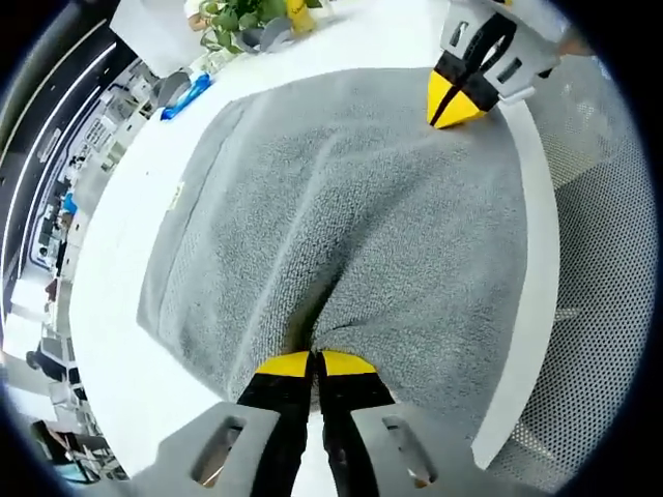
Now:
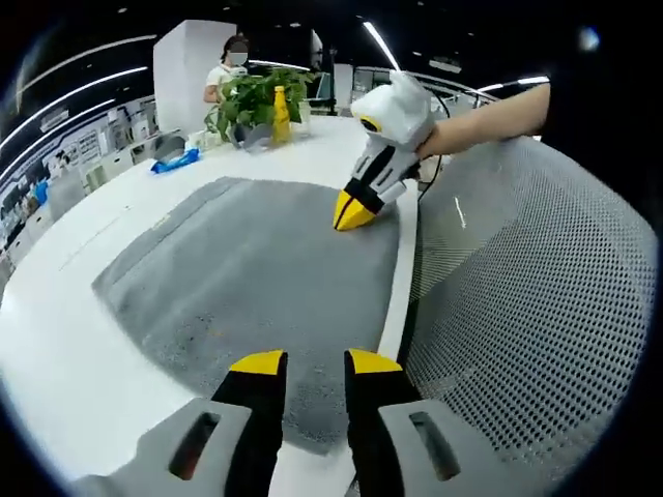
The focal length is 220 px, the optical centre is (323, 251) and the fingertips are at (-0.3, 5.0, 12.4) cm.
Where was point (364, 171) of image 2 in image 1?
[465, 46]
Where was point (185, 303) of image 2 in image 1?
[259, 309]
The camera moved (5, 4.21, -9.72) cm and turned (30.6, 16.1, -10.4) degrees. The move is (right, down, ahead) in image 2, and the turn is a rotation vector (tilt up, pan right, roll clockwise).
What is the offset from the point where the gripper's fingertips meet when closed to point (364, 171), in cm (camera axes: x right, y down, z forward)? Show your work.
Same point in image 1: (465, 46)
Lens distortion: too large to triangulate
Estimated depth ≈ 25.7 cm
Right of the camera ≈ 5.1 cm
Down from the camera ≈ -10.0 cm
Offset = (right, down, depth) - fingertips = (5.1, -10.0, 25.7) - (-0.3, 5.0, 12.4) = (5.4, -15.0, 13.3) cm
Would closing now pinch that exact spot? no
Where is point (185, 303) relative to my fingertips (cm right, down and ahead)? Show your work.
Same point in image 1: (259, 309)
Lens distortion: noticeable, but triangulation still works here
With the camera's turn undone = (259, 309) rotated by (-30.6, -16.1, 10.4) degrees = (107, 473)
Disparity in y = 473 - 303 = 170 px
Pixels from centre = 473 - 251 = 222 px
Depth = (focal length * move down - pixels from centre * move ahead) / disparity = (220 * 4.21 - 222 * (-9.72)) / 170 = (926.2 - (-2157.84)) / 170 = 3084.04 / 170 = 18.1 cm
Right of the camera ≈ -13.5 cm
Down from the camera ≈ 5.2 cm
Offset = (right, down, depth) - fingertips = (-13.5, 5.2, 18.1) - (-0.3, 5.0, 12.4) = (-13.2, 0.2, 5.7) cm
Would closing now pinch that exact spot? no
